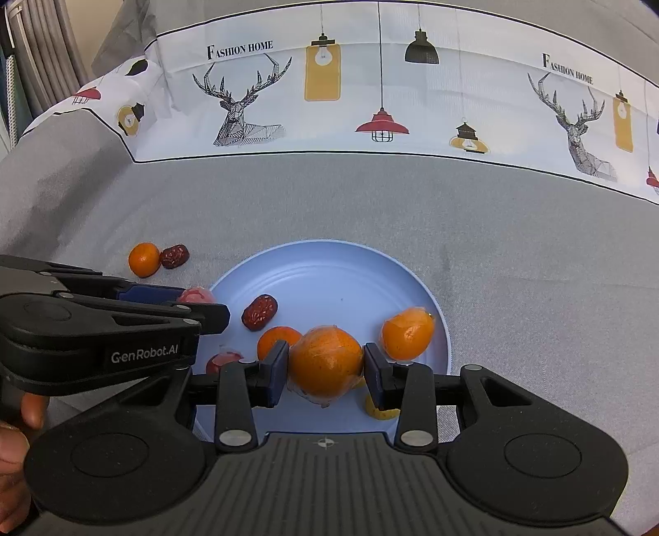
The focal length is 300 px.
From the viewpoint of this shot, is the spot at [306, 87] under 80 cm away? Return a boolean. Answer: true
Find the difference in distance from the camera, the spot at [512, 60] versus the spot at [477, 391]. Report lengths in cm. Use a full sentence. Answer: Behind the spot at [477, 391], at a greater camera distance, sits the spot at [512, 60], by 29.0 cm.
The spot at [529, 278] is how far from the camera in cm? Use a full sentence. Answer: From where the picture was taken, the spot at [529, 278] is about 25.9 cm away.
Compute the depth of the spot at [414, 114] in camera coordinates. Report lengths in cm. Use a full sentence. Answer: The distance from the camera to the spot at [414, 114] is 43.3 cm.
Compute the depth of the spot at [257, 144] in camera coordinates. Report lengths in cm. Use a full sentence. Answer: In this image, the depth of the spot at [257, 144] is roughly 44.6 cm.
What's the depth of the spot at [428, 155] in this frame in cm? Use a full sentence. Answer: The depth of the spot at [428, 155] is 40.0 cm.
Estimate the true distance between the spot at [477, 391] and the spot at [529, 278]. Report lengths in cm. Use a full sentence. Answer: The Euclidean distance from the spot at [477, 391] to the spot at [529, 278] measures 24.6 cm.
